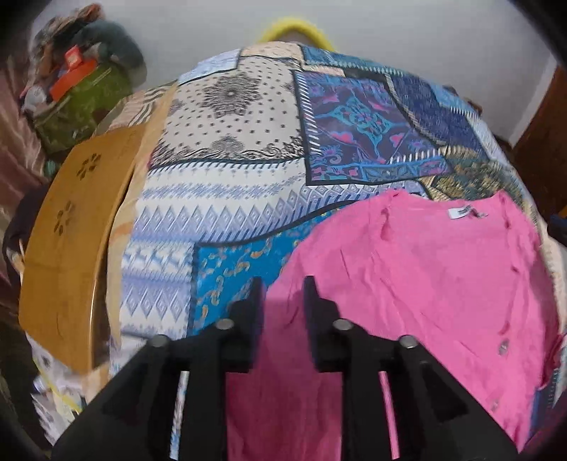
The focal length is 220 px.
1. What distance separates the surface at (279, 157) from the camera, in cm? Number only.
29.0
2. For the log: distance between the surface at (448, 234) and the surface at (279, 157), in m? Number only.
0.228
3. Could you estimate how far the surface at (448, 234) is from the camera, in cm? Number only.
14.7
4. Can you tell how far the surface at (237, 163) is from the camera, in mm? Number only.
281
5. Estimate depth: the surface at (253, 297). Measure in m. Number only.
0.100
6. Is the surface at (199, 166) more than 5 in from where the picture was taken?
Yes
